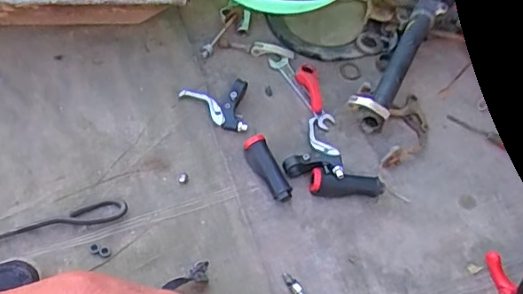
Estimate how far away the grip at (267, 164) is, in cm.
77.2
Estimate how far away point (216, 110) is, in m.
0.789
